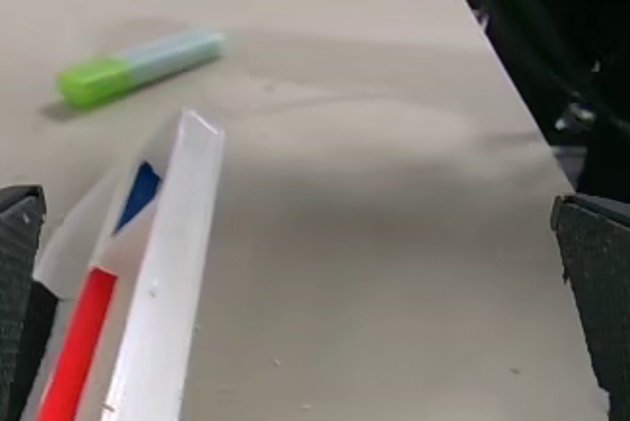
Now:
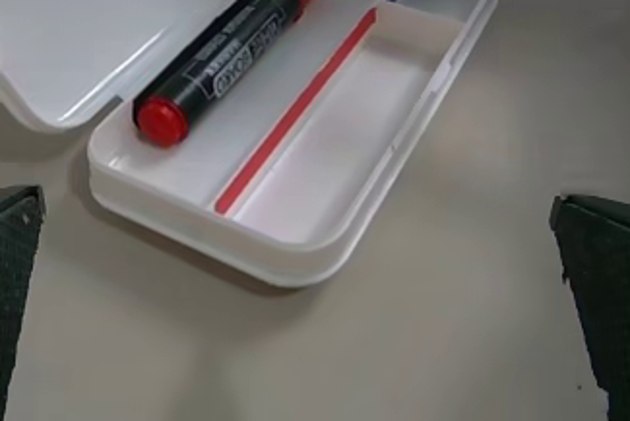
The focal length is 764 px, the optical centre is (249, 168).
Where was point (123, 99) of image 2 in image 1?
out of view
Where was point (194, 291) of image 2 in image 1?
out of view
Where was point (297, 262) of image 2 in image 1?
out of view
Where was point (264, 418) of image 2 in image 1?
out of view
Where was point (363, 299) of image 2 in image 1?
out of view
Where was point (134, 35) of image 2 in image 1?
out of view
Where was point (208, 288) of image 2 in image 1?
out of view
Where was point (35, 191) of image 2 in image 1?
on the gripper
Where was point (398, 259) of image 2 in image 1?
out of view
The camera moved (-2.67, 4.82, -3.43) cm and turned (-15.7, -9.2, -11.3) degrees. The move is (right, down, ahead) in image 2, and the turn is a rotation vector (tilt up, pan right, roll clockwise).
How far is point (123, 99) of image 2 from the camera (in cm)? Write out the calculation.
Same point in image 1: out of view, so can't triangulate
Estimated depth ≈ 24.8 cm
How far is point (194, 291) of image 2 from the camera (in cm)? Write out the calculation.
Same point in image 1: out of view, so can't triangulate
Estimated depth ≈ 21.7 cm
